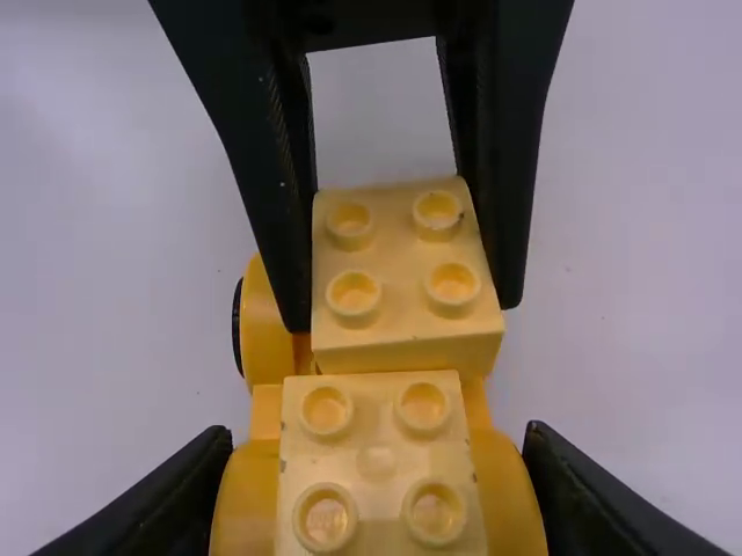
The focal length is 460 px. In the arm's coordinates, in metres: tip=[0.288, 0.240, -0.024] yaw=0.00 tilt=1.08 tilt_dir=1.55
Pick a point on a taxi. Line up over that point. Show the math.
Taxi: pixel (504, 504)
Where the gripper would land: (375, 449)
Offset right in the picture ≈ 0.021 m
Offset up in the picture ≈ -0.013 m
Picture right, in the arm's axes = (cos(yaw), sin(yaw)) = (cos(0.00), sin(0.00)) = (1.000, 0.000)
Picture up, in the arm's axes = (-sin(yaw), cos(yaw)) = (0.000, 1.000)
Move = offset right × picture right + offset up × picture up = 0.021 × (1.000, 0.000) + (-0.013) × (0.000, 1.000) = (0.021, -0.013) m
Target = tip + move = (0.288, 0.240) + (0.021, -0.013) = (0.309, 0.227) m
Distance to move = √(0.021² + (-0.013)²) = 0.025 m
Lined up before moving (within 0.02 m)? 0.025 ≥ 0.02, so no
